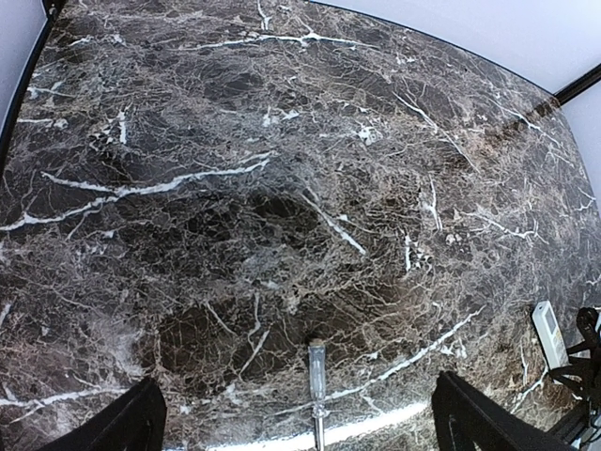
The Euclidean distance from the gripper fingertips to the white remote control is 448 millimetres.
